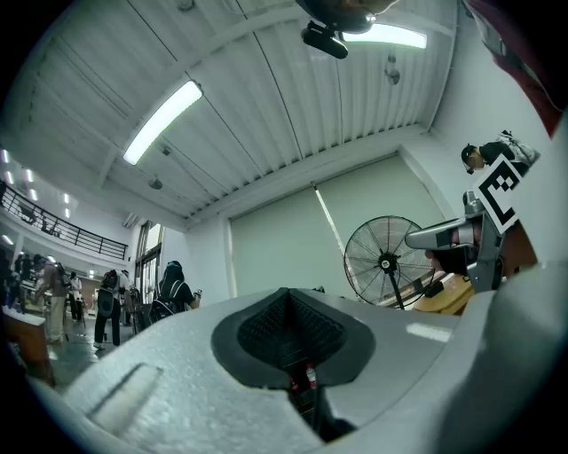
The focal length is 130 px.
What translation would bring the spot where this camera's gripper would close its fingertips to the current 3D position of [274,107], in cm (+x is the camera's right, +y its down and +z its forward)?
(-12.8, -143.4, 116.5)

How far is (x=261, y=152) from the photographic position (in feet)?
5.94

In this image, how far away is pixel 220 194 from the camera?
2.35 m

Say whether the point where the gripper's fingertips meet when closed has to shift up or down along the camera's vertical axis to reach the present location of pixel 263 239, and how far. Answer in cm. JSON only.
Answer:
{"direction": "down", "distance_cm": 19.5}

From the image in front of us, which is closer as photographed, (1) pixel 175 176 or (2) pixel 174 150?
(2) pixel 174 150

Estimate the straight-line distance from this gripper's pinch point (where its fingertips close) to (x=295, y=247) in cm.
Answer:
187.1

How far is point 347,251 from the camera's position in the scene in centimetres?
116.6

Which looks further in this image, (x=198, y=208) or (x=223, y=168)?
(x=198, y=208)

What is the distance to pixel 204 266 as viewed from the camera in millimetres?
2177

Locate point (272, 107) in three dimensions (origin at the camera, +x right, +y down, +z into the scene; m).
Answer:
(-0.151, -1.377, 1.270)

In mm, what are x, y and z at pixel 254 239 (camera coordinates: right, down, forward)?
(-521, 257, 2236)

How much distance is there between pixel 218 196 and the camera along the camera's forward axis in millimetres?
2382

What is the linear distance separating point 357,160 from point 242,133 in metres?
1.84

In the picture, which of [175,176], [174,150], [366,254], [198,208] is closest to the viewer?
[366,254]

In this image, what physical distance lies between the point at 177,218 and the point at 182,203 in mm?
531

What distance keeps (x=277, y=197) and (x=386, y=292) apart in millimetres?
2063

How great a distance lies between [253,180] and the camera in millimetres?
2273

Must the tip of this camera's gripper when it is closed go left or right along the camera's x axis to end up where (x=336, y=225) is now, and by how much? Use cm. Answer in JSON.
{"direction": "right", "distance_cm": 74.3}

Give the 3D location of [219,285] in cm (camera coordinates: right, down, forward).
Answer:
(-106.1, 98.4, 194.8)

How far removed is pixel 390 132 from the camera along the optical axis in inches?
66.82

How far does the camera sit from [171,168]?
1.52 m

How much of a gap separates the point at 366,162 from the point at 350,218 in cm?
112.7

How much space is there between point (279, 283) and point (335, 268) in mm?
829

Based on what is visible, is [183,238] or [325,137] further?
[183,238]

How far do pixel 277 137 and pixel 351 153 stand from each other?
1.20m

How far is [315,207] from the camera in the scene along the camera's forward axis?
2068mm

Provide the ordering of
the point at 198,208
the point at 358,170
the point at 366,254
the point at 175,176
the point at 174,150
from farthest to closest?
1. the point at 198,208
2. the point at 358,170
3. the point at 175,176
4. the point at 174,150
5. the point at 366,254
